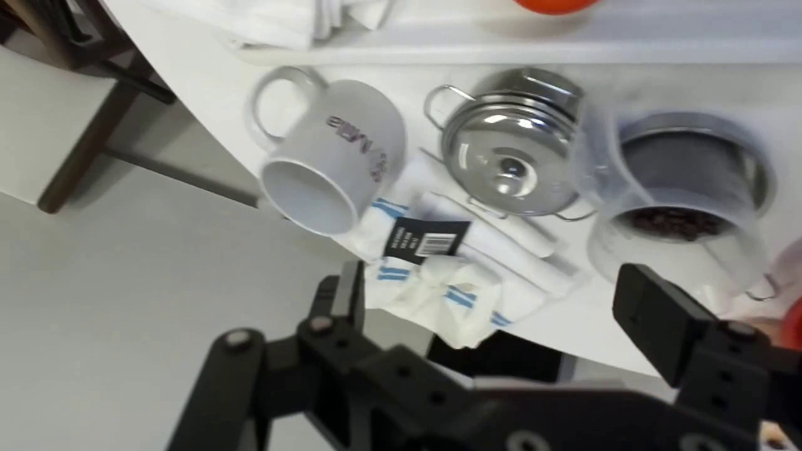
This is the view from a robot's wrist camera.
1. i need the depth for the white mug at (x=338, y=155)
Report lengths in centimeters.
The white mug at (x=338, y=155) sits 30.9 cm from the camera.
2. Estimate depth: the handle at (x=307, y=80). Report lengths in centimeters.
The distance between the lens and the handle at (x=307, y=80) is 34.9 cm.
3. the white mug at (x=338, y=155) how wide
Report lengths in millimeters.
Edge to edge, the white mug at (x=338, y=155) spans 109 mm.
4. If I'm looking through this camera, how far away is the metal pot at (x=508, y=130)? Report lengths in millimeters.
In this image, the depth of the metal pot at (x=508, y=130) is roughly 275 mm.
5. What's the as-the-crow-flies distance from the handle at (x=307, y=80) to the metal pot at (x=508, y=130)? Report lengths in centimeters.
Going straight from the handle at (x=307, y=80) to the metal pot at (x=508, y=130) covers 16.3 cm.
